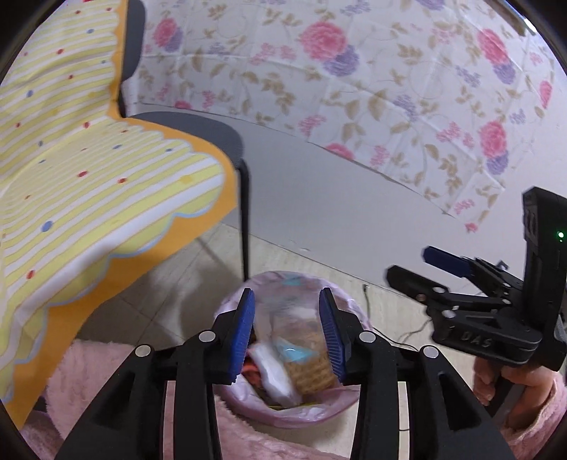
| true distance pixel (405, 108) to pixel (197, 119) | 0.454 m. |
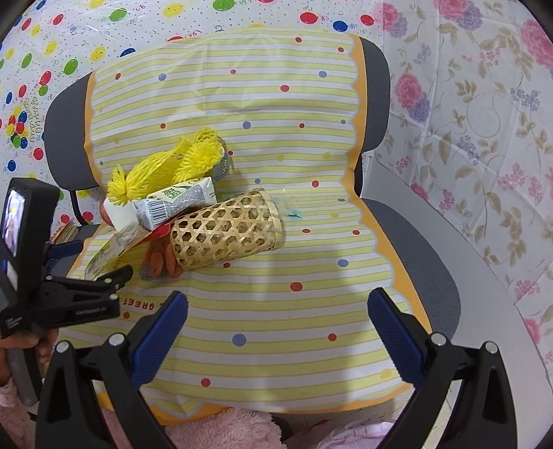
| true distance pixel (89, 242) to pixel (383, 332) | 0.517 m. |
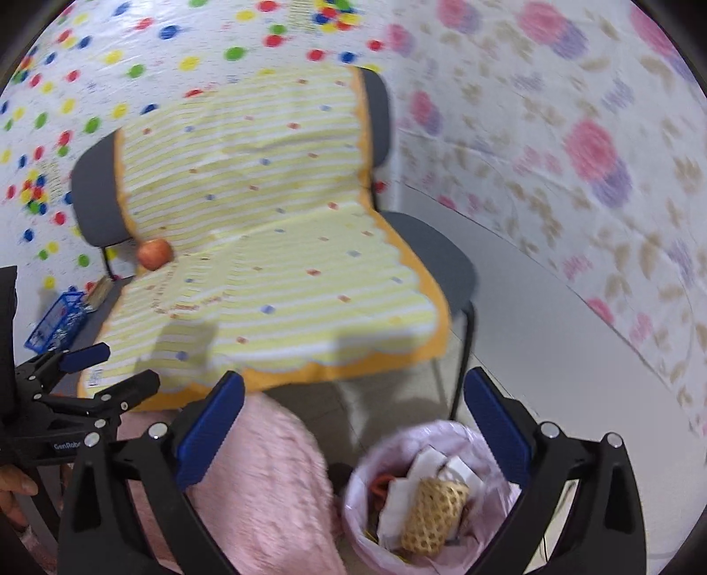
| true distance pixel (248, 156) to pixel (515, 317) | 0.725 m. |
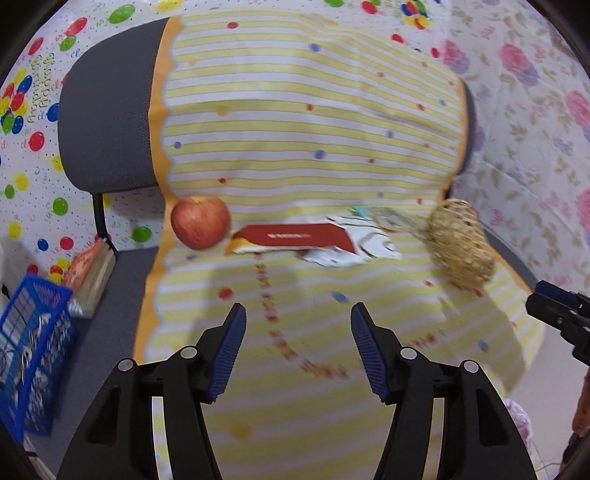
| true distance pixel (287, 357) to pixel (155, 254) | 0.229 m. |
